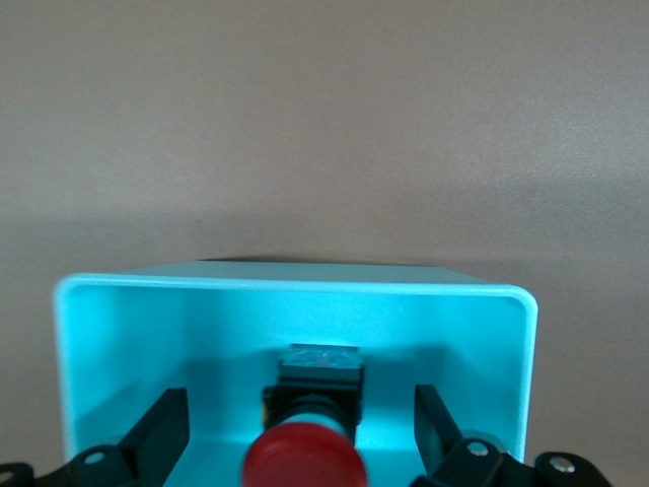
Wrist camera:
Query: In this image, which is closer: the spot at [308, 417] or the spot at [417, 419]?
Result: The spot at [308, 417].
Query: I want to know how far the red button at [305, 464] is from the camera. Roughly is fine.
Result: 0.11 meters.
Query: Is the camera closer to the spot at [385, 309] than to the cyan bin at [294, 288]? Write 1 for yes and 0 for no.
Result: 0
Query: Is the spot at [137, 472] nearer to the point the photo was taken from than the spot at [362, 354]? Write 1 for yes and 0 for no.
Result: 1
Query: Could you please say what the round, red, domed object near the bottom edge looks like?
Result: It looks like a red mushroom-style push button.
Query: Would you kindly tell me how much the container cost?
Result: Sorry, the photo can't show that.
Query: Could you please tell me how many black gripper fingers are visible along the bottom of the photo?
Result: Two gripper fingers.
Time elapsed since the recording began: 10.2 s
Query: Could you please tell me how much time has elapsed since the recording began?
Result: The elapsed time is 10.2 s.
